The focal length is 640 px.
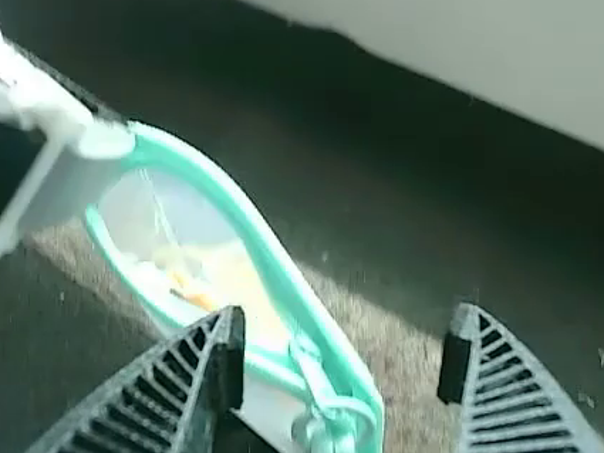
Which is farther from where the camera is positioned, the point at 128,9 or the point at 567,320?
the point at 128,9

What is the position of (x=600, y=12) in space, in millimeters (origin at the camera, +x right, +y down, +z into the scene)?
(189, -136, 419)

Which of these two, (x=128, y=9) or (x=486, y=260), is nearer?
(x=486, y=260)

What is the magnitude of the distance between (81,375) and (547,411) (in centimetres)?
35.8

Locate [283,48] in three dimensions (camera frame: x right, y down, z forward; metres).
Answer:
(-0.017, -0.164, 0.593)

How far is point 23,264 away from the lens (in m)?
0.460

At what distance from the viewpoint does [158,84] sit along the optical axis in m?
0.573

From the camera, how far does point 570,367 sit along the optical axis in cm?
39.7

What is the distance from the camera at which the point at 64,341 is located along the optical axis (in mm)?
418

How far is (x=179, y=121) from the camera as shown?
54.3cm

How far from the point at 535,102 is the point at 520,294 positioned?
0.518 feet

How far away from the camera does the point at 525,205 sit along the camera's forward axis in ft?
1.553

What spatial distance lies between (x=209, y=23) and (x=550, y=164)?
0.339 metres

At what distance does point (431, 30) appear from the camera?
1.663 feet

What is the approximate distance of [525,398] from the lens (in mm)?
101

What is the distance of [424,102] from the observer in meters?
0.541

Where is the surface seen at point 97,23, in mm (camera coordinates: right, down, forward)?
(-204, -202, 633)

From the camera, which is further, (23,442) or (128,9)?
(128,9)

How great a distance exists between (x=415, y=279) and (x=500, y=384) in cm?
33.8

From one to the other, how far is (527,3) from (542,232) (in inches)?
6.15

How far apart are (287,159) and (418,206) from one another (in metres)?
0.110
